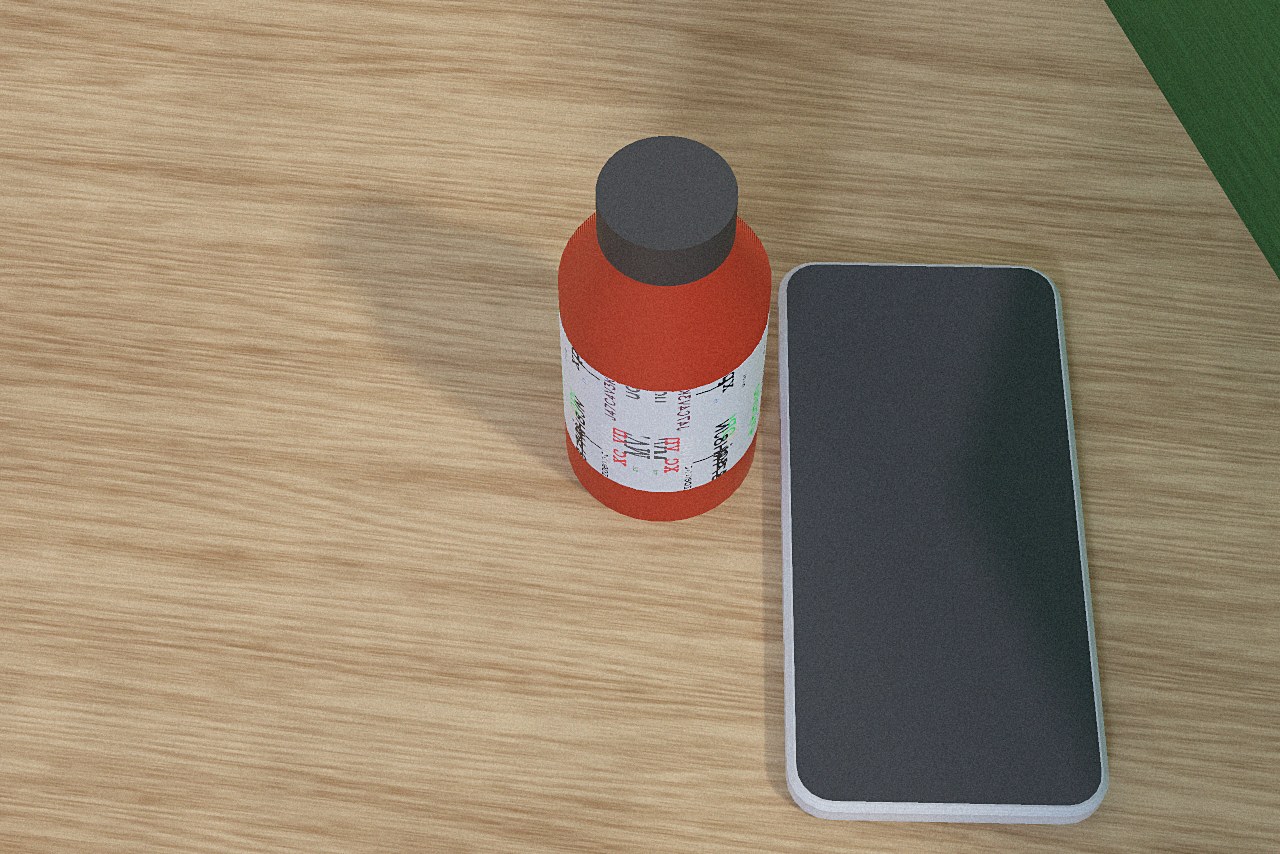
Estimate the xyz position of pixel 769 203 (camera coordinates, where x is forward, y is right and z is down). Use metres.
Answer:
(0.567, 0.035, -0.060)

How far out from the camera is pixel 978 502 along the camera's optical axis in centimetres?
51.1

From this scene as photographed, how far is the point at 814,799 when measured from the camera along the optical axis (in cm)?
47.2

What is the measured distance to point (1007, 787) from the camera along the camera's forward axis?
18.62 inches

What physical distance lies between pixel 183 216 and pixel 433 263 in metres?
0.07

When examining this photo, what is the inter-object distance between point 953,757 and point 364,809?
0.13m

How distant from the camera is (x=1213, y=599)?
0.51 m

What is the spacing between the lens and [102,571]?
509 mm

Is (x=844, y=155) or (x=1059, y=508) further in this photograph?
(x=844, y=155)

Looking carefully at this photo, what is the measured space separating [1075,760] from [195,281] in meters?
0.26

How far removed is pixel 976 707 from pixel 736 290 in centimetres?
11.3

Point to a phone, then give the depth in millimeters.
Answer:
(934, 549), 504 millimeters

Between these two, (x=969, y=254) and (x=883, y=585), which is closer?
(x=883, y=585)

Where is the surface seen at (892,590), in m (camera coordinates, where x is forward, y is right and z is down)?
(0.498, 0.060, 0.039)

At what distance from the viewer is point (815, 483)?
51.3cm

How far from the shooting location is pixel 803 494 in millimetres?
512

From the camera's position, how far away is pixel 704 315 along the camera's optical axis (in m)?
0.45

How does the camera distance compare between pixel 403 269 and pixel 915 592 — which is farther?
pixel 403 269
